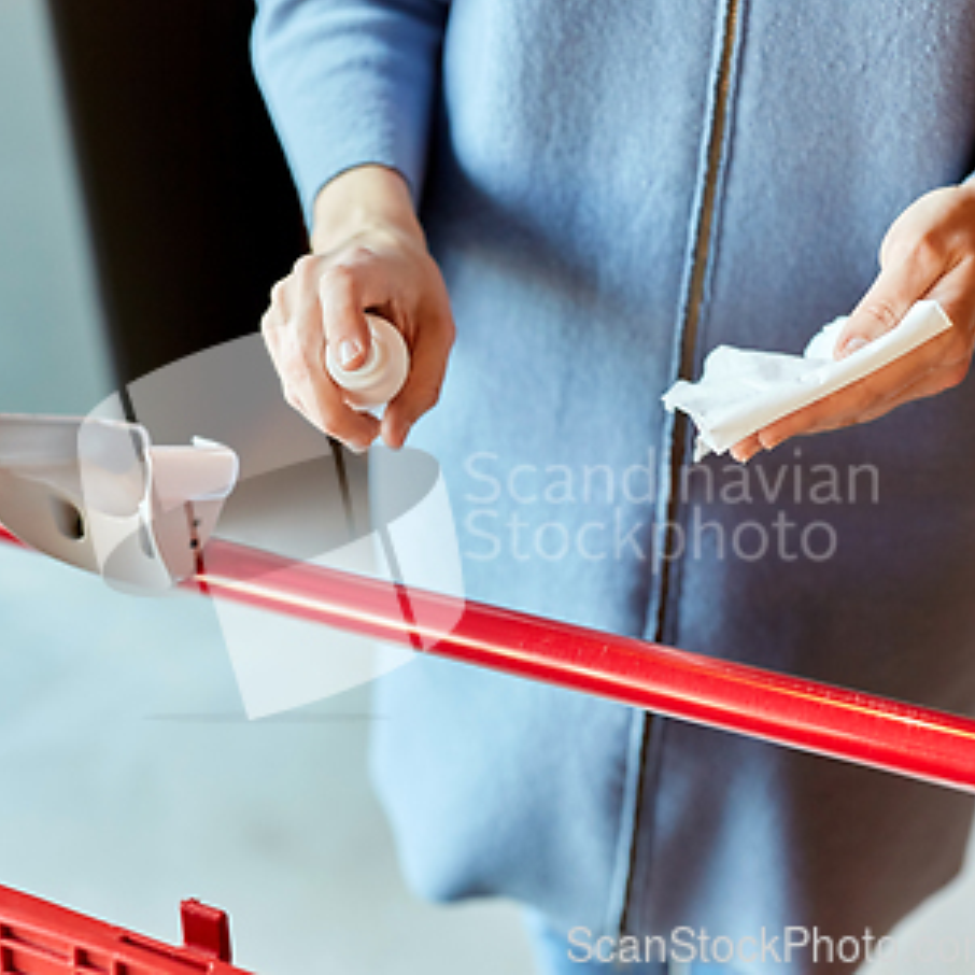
I'd like the distance from the camera to the white wet wipe. Answer in centimeters. A rough figure will do. 78 centimetres
